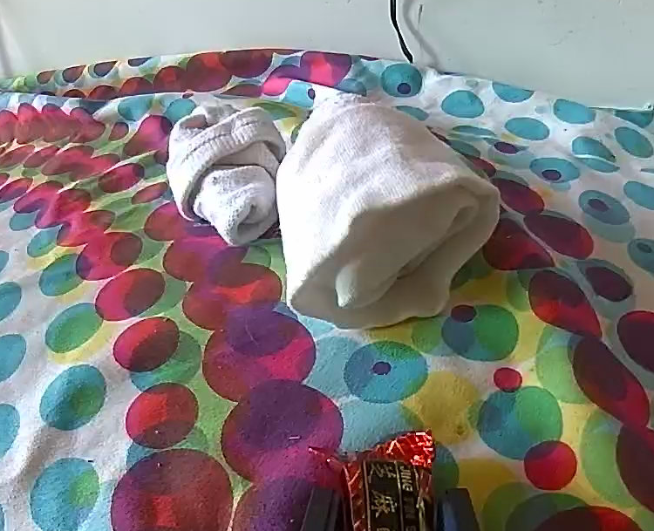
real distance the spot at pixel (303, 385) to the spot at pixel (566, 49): 25.4 centimetres.
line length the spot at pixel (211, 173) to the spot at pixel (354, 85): 14.1 centimetres.
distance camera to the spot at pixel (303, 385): 15.4 centimetres.
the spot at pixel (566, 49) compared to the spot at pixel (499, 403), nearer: The spot at pixel (499, 403).
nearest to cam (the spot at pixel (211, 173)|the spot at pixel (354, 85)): The spot at pixel (211, 173).
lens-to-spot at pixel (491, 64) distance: 30.1 centimetres.
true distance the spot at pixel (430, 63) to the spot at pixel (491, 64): 3.7 centimetres.
